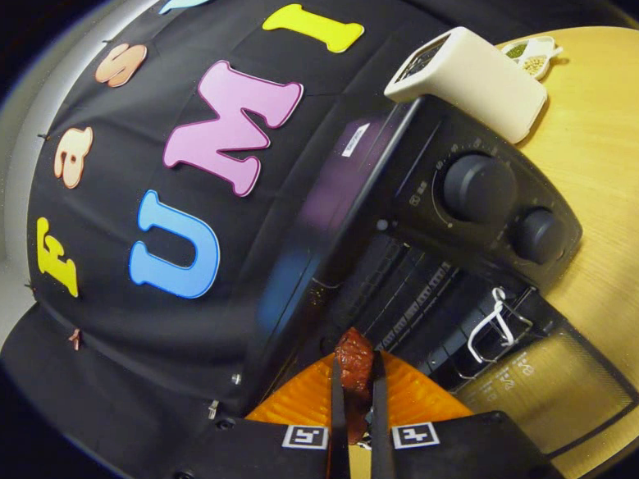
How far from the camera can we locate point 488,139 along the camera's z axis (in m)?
0.10

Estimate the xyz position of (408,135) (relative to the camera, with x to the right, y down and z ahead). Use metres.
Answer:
(0.037, -0.051, 0.102)

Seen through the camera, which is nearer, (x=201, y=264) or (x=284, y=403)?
(x=284, y=403)

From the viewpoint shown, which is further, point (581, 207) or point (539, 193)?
point (581, 207)

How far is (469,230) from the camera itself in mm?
119

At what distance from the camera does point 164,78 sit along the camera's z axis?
0.57 metres

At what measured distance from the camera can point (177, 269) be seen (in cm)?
74.0

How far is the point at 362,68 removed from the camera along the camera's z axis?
591mm

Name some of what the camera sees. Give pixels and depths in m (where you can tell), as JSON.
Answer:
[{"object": "cream-coloured box-shaped appliance", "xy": [477, 83], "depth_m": 0.199}, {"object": "black toaster oven", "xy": [420, 210], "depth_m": 0.114}, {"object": "food", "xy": [354, 366], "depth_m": 0.110}, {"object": "small white dish", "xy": [532, 54]}, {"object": "wooden table", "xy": [629, 184]}, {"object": "white wire handle", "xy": [492, 326]}]

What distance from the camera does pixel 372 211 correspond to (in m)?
0.12

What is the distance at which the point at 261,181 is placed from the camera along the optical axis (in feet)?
2.23

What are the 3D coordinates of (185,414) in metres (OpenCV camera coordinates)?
(-0.668, 0.915, 0.871)

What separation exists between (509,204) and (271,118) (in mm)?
670

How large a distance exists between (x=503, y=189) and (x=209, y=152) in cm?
72.0

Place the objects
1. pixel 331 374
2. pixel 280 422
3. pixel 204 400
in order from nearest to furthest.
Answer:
1. pixel 280 422
2. pixel 331 374
3. pixel 204 400

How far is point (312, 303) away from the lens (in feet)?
0.45

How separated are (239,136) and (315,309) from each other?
65.7 centimetres

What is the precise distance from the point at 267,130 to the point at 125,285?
0.75m
